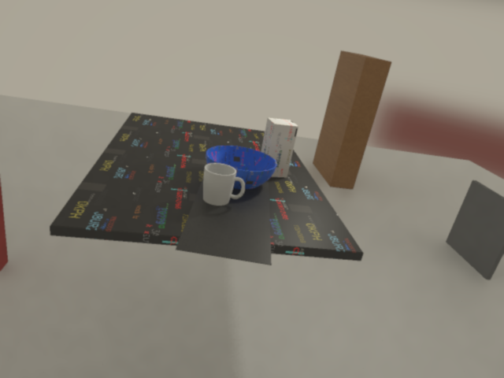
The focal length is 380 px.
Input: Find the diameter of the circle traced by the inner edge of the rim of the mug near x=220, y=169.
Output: About 3 inches
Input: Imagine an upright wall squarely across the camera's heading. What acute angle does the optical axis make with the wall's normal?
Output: About 23 degrees
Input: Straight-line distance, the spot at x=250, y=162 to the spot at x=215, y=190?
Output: About 13 inches
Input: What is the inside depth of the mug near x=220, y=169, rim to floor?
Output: About 4 inches
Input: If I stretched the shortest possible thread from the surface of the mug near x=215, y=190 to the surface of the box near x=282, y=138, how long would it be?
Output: About 10 inches
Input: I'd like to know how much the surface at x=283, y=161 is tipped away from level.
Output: About 90 degrees
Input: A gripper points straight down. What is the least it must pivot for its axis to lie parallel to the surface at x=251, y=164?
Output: About 34 degrees
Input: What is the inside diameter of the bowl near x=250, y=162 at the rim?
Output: About 9 inches
